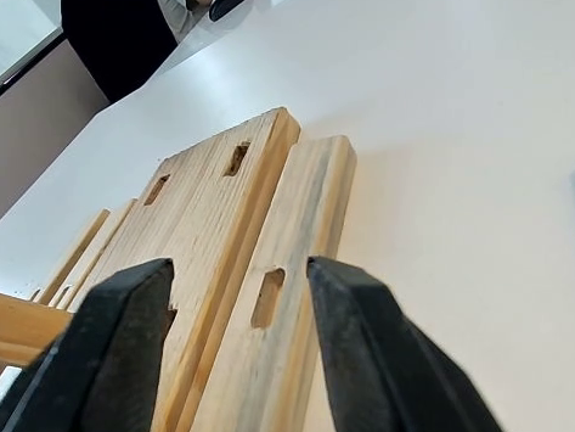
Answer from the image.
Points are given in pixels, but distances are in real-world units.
The Euclidean distance from the point at (x=148, y=418) to the point at (x=426, y=359) measures 2.3 inches.
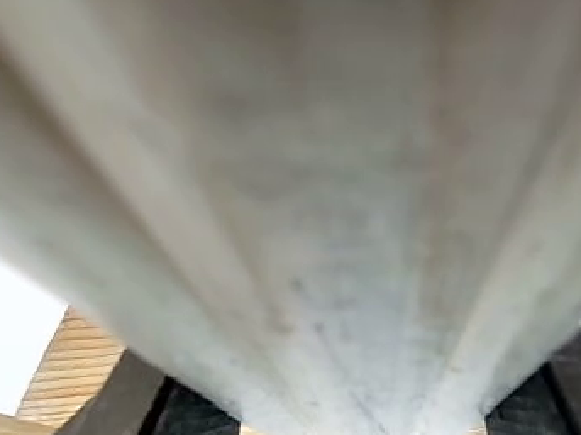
The Euclidean distance from the point at (x=261, y=280) to the point at (x=160, y=209) measures 0.5 inches.
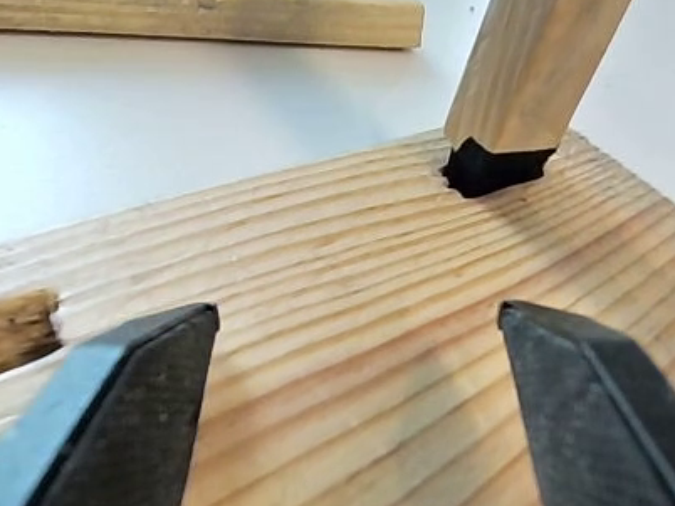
The Euclidean distance from the point at (x=46, y=64) to the point at (x=210, y=417) measures 6.4 inches.
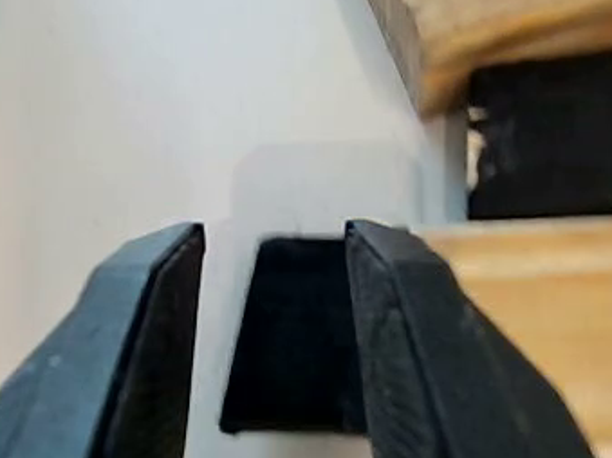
The Euclidean distance from the point at (x=212, y=130) to the point at (x=513, y=40) measures 2.7 inches.
